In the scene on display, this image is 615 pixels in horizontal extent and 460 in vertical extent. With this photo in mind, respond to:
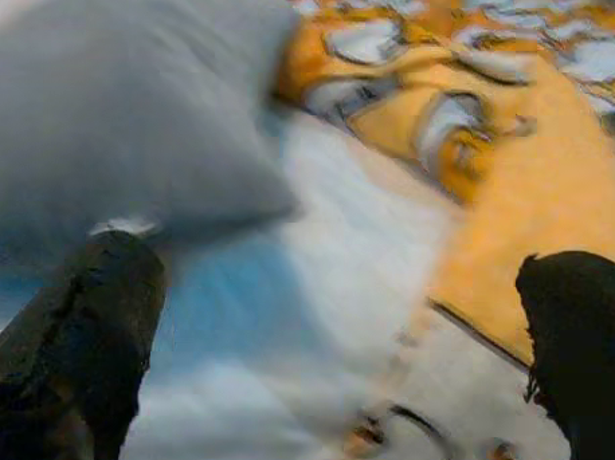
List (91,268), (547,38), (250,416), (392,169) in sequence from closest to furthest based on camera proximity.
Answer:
(91,268), (250,416), (392,169), (547,38)

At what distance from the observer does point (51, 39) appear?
1.025ft

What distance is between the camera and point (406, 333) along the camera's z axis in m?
0.364

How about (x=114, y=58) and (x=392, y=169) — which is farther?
(x=392, y=169)

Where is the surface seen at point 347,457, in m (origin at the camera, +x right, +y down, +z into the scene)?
(0.025, 0.144, 0.349)

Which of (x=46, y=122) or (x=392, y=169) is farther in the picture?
(x=392, y=169)

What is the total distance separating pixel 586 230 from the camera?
0.374 m

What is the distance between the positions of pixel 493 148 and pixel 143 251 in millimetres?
395

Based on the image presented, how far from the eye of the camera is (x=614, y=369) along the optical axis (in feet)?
0.252

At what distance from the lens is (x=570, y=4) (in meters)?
1.025

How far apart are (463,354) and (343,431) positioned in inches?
3.58

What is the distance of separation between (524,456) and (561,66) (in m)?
0.581

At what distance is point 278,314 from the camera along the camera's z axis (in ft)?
1.222

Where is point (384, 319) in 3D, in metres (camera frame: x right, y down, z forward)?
(0.052, 0.061, 0.372)

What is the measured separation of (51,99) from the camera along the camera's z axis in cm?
28.1

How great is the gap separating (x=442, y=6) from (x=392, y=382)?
807 millimetres

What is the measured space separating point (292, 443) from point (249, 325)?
0.079m

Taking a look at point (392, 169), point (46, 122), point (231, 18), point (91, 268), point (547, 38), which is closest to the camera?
point (91, 268)

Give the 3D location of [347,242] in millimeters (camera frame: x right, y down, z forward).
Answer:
(30, 10, 423)

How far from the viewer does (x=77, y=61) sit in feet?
0.958

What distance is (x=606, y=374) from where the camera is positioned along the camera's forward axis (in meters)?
0.078

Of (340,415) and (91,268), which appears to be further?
(340,415)

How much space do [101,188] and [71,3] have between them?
15.2 cm
